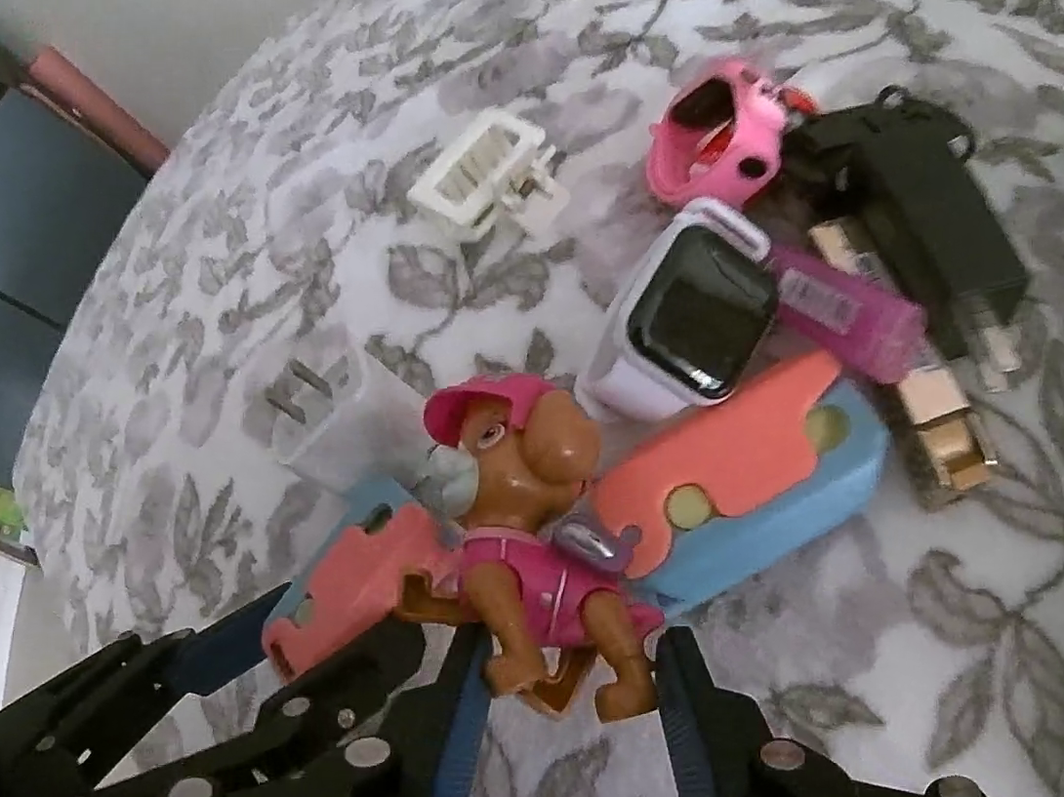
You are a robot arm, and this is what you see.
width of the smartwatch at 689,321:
3.4 cm
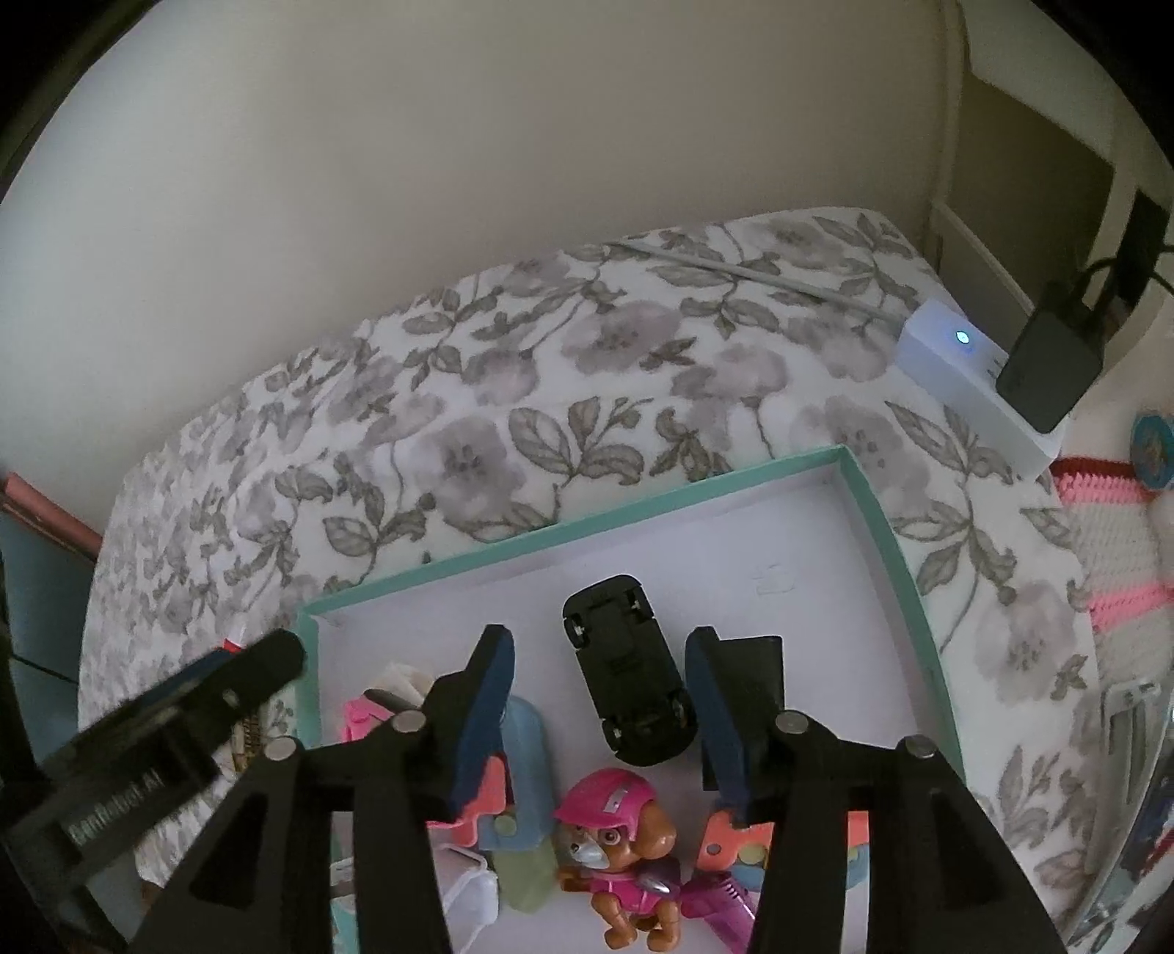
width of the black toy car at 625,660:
3.4 cm
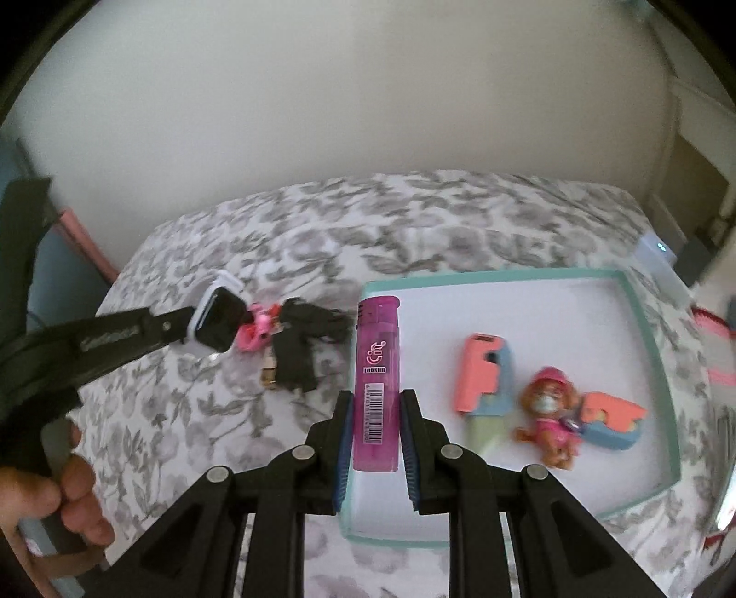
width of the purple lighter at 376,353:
1.9 cm
